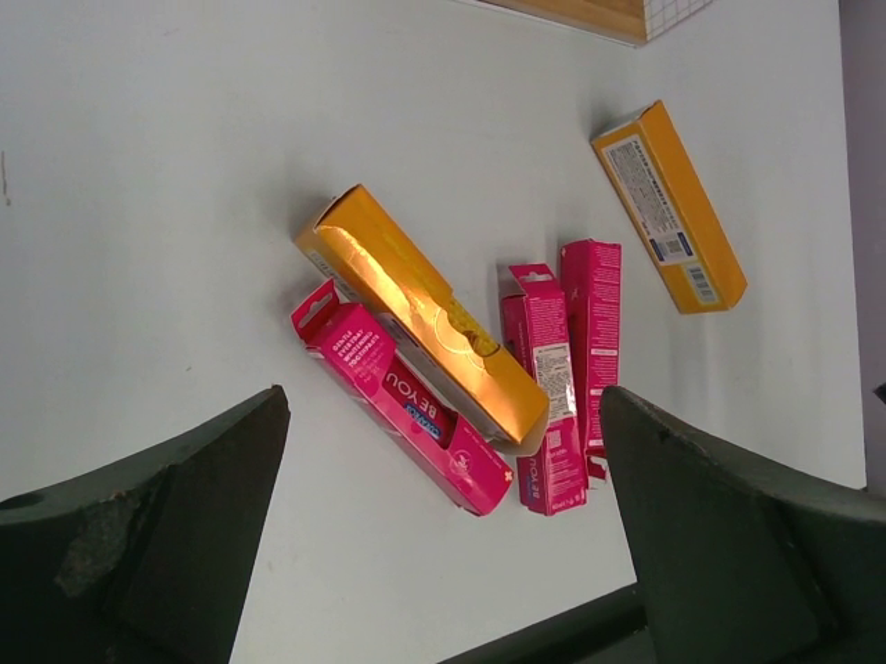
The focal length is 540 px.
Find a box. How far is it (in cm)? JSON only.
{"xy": [647, 165], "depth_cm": 43.3}
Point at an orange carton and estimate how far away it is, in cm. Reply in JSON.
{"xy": [355, 242], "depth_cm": 29.3}
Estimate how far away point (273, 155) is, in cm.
32.1
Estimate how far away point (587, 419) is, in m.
0.399
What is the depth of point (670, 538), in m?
0.103
